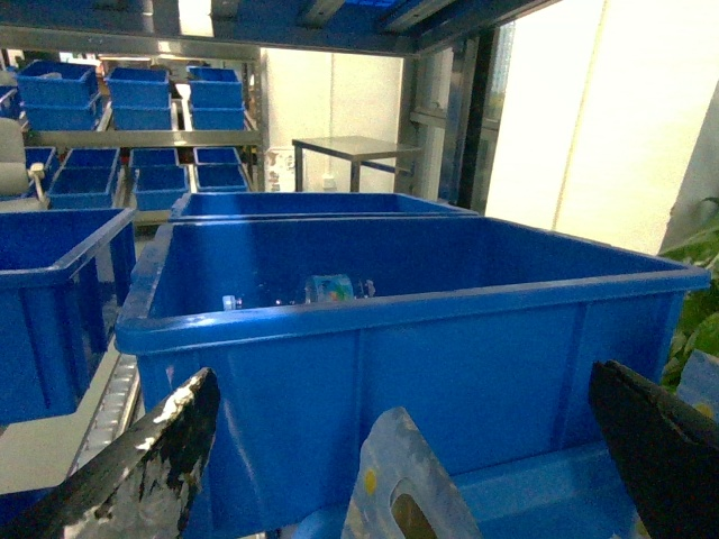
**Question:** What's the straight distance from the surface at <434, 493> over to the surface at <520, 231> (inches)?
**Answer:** approx 20.8 in

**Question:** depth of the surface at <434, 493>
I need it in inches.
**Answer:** 7.3 in, roughly.

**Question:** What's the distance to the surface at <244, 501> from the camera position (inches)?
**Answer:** 12.2 in.

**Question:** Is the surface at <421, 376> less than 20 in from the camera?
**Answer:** yes

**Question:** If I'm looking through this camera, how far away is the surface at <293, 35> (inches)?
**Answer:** That's 32.1 in.

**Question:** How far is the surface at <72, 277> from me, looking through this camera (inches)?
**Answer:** About 19.4 in from the camera.

